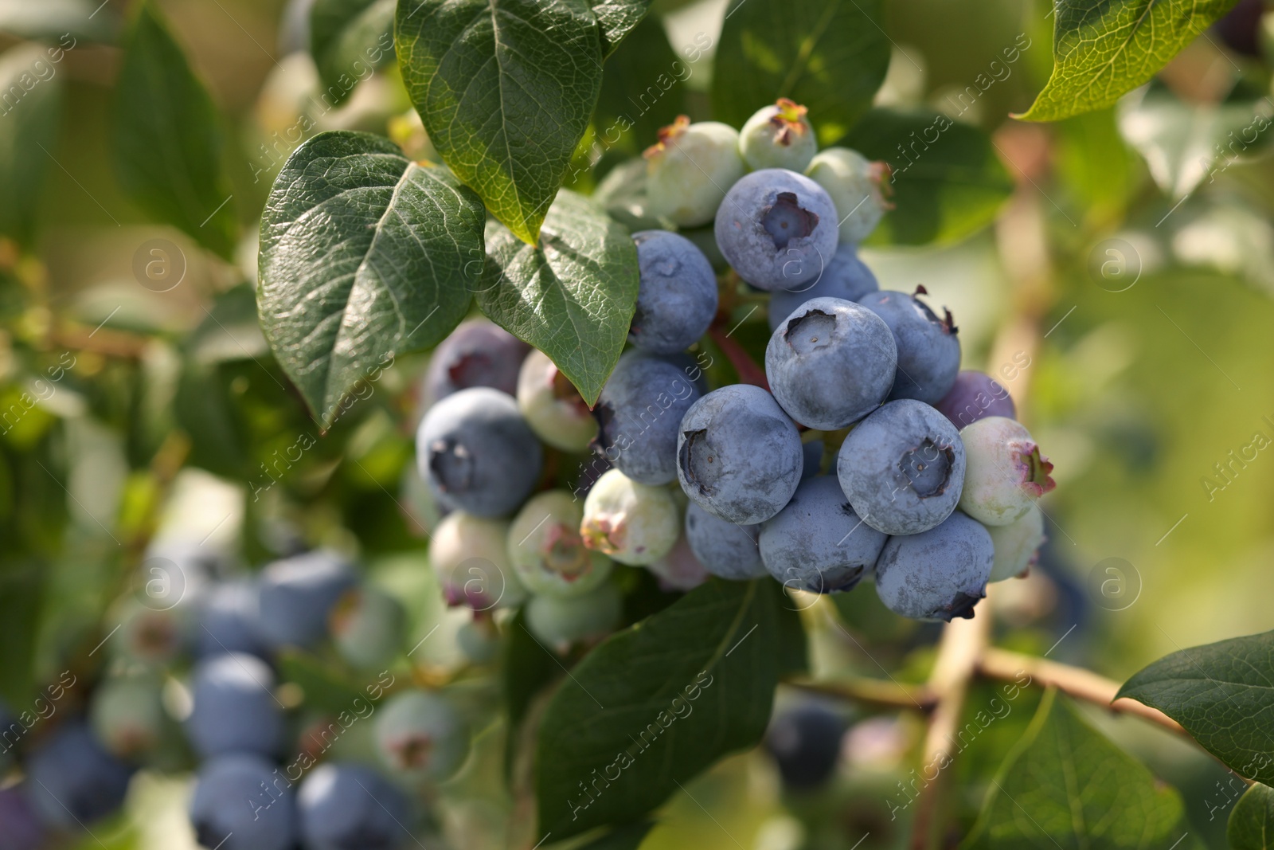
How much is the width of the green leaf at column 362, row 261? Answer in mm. 26
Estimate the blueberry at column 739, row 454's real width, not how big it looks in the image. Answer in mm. 15
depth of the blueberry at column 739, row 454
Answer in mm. 146
